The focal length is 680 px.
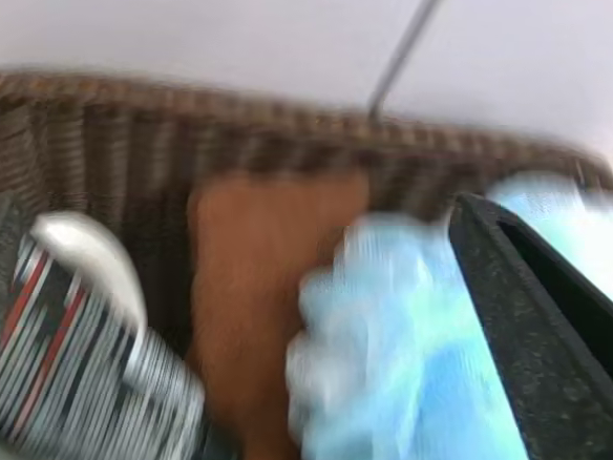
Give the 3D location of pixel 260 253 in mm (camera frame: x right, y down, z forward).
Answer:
(-22, 11, 309)

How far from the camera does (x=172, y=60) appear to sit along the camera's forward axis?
0.290 m

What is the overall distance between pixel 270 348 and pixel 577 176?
0.537 ft

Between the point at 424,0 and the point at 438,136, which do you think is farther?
the point at 438,136

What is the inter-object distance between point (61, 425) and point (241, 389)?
0.284 feet

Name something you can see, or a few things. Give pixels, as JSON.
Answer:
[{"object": "tube", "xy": [82, 382]}]

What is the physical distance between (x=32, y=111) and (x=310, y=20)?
124 mm

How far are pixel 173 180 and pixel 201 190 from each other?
0.014 meters

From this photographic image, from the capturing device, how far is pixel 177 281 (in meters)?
0.360

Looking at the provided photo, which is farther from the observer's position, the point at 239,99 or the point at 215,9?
the point at 239,99

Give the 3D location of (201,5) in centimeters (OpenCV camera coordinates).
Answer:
(-4.2, -8.9, 26.6)

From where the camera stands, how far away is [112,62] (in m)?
0.289

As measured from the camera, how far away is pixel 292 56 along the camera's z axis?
0.961 feet

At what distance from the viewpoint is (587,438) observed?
9.5cm

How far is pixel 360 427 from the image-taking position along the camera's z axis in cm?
26.0

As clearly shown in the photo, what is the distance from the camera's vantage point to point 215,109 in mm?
293

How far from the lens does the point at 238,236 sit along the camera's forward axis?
31.1 centimetres

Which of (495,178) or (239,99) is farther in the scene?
(495,178)
